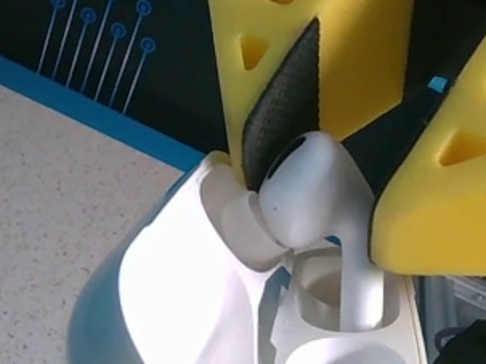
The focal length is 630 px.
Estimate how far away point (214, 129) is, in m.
0.759
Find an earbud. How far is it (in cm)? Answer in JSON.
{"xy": [316, 198], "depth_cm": 8.4}
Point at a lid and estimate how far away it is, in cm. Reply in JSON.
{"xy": [188, 291], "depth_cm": 6.7}
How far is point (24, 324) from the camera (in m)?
0.465
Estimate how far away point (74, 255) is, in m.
0.541
